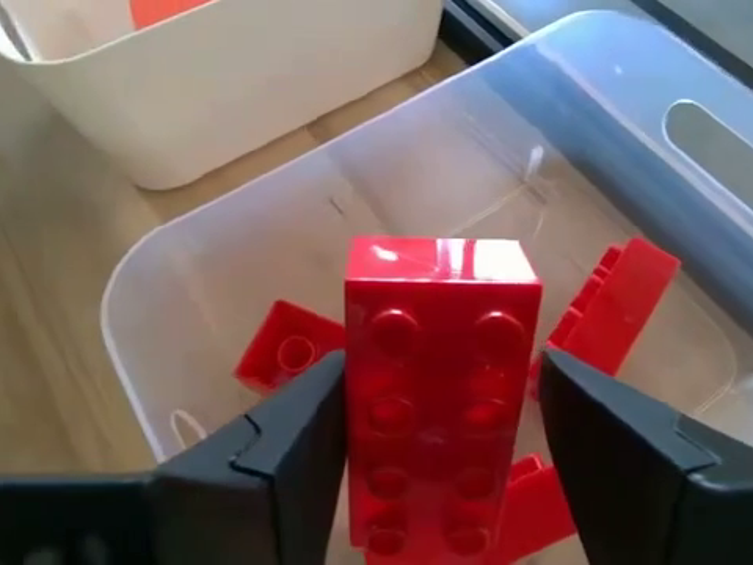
Operator: What about the red block, within 4 cm of the jaw tips? Write 1 for yes and 0 for no.
Robot: 1
